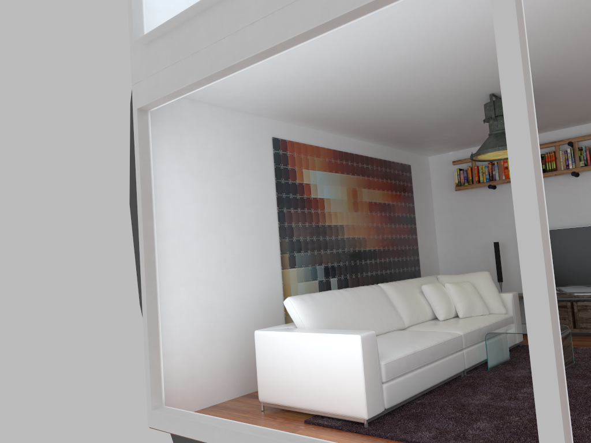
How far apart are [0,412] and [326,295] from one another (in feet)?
8.79

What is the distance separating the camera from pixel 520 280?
6673mm

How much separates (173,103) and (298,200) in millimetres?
1630

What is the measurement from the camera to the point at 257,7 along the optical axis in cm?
298

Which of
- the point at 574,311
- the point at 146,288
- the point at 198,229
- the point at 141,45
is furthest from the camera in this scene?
the point at 574,311

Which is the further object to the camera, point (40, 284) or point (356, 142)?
point (356, 142)

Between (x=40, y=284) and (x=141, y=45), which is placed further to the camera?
(x=40, y=284)

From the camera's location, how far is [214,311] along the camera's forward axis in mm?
4215

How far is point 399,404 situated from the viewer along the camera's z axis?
3553 mm

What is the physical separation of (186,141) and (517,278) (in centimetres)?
477

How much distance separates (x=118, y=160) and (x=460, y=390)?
4.04 metres

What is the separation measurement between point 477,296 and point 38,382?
419cm

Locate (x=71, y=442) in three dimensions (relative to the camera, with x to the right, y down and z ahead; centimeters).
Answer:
(-190, 188, 435)

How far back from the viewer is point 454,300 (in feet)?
17.0

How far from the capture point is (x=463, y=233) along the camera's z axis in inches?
283

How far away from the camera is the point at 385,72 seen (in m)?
3.98

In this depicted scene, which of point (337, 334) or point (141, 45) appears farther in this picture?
point (141, 45)

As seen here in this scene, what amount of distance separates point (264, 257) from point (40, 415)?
2268 millimetres

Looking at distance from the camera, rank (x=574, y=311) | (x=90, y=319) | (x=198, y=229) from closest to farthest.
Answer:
1. (x=198, y=229)
2. (x=90, y=319)
3. (x=574, y=311)

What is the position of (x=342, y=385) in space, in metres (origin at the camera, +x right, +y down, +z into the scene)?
(0.31, 1.07, 3.33)

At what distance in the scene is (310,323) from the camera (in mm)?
3858

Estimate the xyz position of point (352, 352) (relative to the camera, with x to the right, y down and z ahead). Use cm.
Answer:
(37, 84, 328)

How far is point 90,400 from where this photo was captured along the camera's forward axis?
15.2 ft
